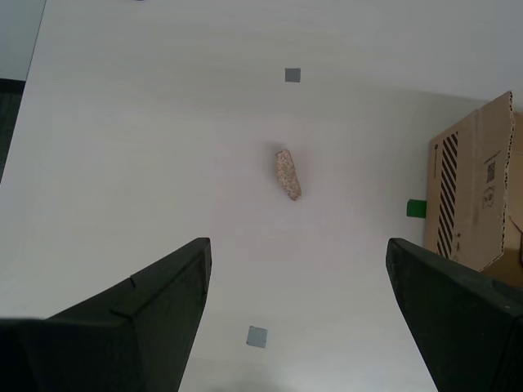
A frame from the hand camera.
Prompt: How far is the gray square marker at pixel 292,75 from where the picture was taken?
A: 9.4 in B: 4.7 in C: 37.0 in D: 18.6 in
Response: D

